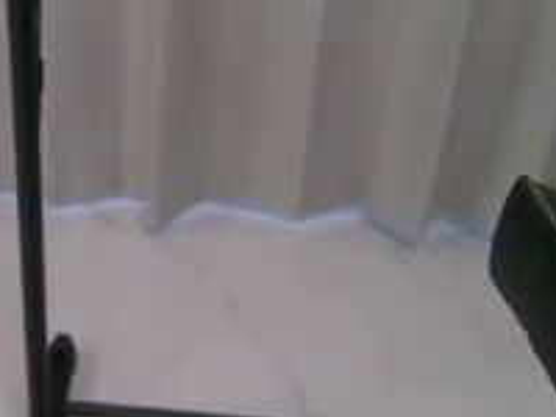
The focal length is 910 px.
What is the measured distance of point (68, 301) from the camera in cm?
132.5

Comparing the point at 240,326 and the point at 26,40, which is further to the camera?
the point at 240,326

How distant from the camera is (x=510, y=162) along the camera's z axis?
153.1 cm

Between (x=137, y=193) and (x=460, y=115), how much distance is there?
1.715 ft

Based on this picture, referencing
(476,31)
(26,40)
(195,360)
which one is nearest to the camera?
(26,40)

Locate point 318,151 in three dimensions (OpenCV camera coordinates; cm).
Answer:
(5.9, -9.2, 153.1)

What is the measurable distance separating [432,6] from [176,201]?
49.5 cm

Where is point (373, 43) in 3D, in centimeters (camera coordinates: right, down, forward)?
(13.9, -25.4, 146.5)

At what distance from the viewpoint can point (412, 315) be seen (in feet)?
4.659

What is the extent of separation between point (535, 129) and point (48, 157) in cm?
76.5

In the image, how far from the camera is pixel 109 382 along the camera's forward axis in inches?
47.19

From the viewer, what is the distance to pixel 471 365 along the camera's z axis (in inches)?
52.78

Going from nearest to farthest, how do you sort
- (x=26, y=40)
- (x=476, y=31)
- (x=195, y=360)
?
(x=26, y=40) < (x=195, y=360) < (x=476, y=31)

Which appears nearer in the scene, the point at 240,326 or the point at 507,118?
the point at 240,326

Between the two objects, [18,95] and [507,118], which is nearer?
[18,95]

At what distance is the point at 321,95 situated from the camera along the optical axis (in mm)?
1479

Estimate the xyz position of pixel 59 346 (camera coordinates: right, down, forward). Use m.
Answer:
(-0.294, 0.188, 1.189)

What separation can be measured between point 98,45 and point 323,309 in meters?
0.539

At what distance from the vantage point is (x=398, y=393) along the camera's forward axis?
127.2 cm

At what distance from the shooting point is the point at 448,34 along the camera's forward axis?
141.2cm

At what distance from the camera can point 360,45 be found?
1462mm

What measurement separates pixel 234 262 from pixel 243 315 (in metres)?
0.127

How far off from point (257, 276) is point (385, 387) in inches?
11.03
